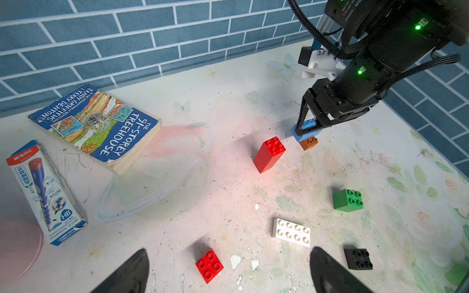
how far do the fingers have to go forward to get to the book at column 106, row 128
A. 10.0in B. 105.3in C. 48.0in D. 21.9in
A
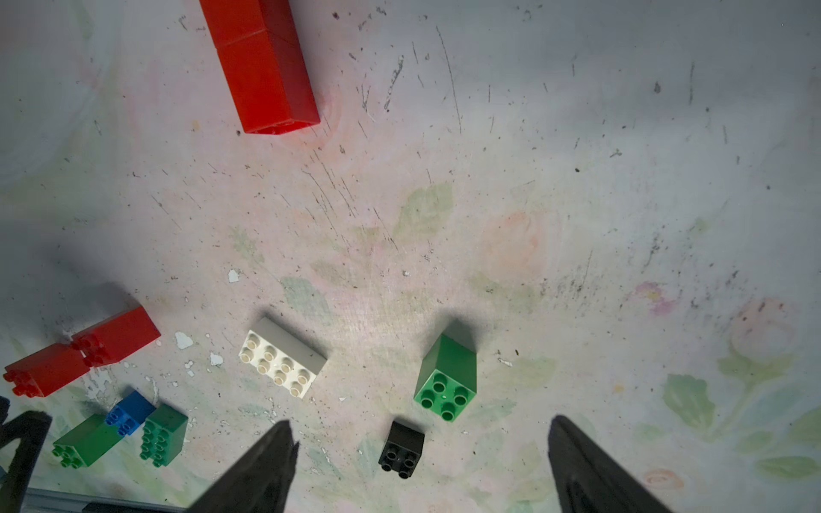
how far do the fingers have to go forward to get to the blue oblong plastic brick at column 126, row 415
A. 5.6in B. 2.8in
A
